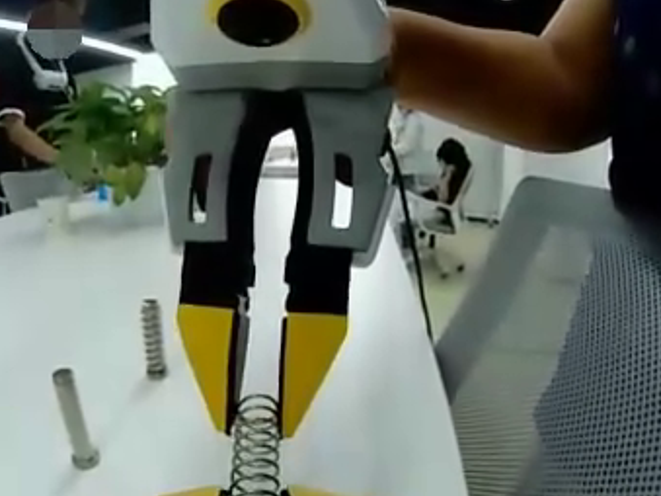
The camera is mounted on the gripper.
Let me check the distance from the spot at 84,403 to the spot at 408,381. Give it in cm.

23.3 cm or so.

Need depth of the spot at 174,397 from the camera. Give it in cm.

About 24.8 cm from the camera.

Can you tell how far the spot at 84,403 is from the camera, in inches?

Approximately 8.9 in.

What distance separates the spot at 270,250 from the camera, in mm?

It's 636 mm away.

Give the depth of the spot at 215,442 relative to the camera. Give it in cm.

I'd say 21.0 cm.

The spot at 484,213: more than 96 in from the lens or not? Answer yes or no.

Yes

